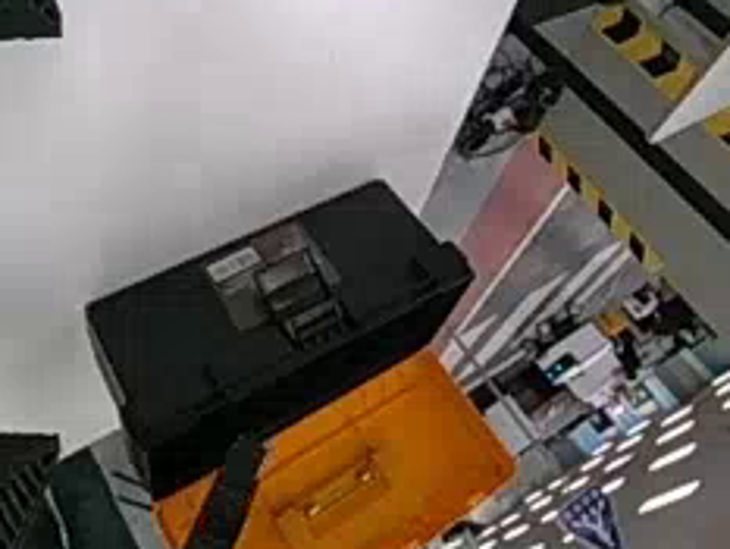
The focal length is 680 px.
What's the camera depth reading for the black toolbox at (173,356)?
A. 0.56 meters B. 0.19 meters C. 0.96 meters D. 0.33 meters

A. 0.56 meters

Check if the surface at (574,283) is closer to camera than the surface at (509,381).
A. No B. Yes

B. Yes

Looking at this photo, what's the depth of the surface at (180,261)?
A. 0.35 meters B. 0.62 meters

B. 0.62 meters

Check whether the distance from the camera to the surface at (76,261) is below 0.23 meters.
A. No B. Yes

A. No

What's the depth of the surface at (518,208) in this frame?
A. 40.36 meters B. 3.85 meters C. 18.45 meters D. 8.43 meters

B. 3.85 meters

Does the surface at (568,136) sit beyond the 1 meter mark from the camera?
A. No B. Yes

B. Yes

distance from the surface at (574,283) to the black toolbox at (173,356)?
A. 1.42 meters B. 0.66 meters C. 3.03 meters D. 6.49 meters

D. 6.49 meters

